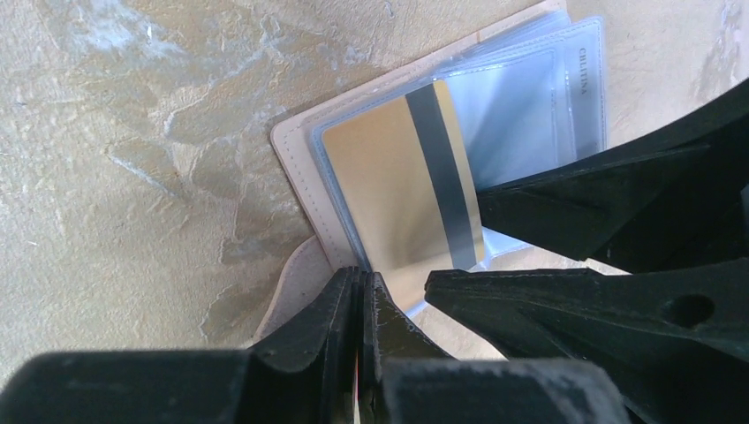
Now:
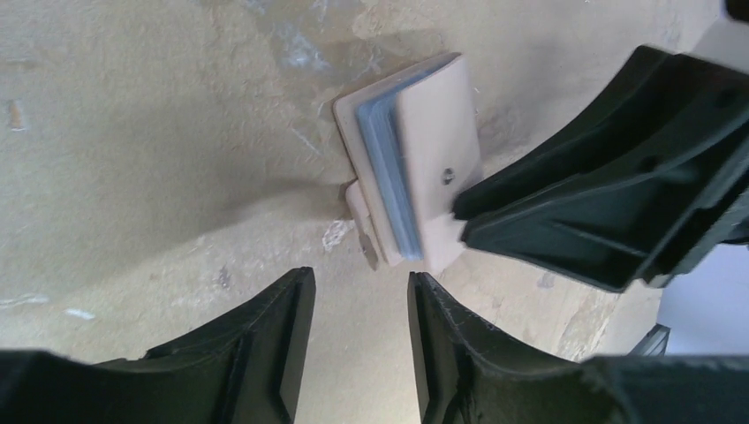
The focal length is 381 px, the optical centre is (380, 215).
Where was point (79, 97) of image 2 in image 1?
out of view
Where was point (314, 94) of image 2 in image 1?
[154, 98]
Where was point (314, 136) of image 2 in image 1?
[163, 168]
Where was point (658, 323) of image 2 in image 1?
hidden
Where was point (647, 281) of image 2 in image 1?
out of view
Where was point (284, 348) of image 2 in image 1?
on the gripper
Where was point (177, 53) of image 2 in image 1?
out of view
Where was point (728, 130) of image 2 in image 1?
out of view
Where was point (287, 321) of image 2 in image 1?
on the gripper
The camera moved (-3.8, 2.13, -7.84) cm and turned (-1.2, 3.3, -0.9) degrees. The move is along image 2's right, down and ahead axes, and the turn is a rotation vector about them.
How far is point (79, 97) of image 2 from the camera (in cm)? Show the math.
Match in image 1: out of view, so can't triangulate
Estimated depth ≈ 12.9 cm
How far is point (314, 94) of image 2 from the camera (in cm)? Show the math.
Match in image 1: (154, 98)
Lens distortion: small
Corrected for the turn = (154, 98) rotated by (1.2, -3.3, 0.9) degrees = (124, 81)
Disparity in x = 124 − 314 = -190 px
Pixels from centre = 124 − 380 = -256 px
Depth = (focal length × move right − pixels from centre × move ahead) ÷ disparity = (381 × (-3.8) − (-256) × (-7.84)) ÷ (-190) = (-1447.8 − 2007.04) ÷ (-190) = -3454.84 ÷ (-190) = 18.2 cm
